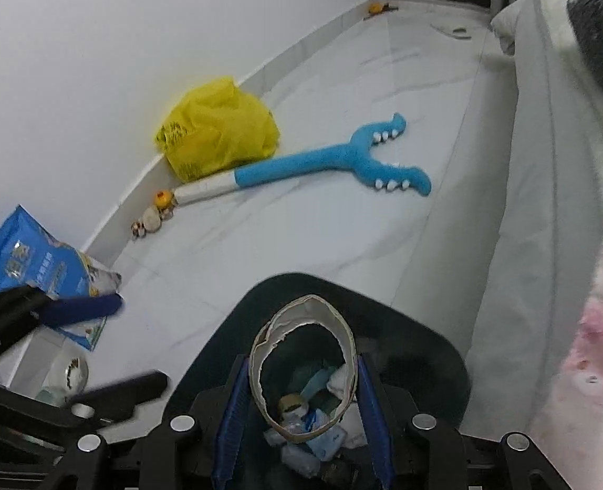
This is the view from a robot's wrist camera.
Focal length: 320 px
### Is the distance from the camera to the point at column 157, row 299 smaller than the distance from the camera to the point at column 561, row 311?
no

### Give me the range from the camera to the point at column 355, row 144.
around 29.2 in

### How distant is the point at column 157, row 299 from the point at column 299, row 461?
around 18.6 in

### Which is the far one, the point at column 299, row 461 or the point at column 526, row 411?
the point at column 299, row 461

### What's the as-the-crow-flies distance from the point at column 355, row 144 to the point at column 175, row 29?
around 23.9 in

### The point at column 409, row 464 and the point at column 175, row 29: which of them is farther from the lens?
the point at column 175, row 29

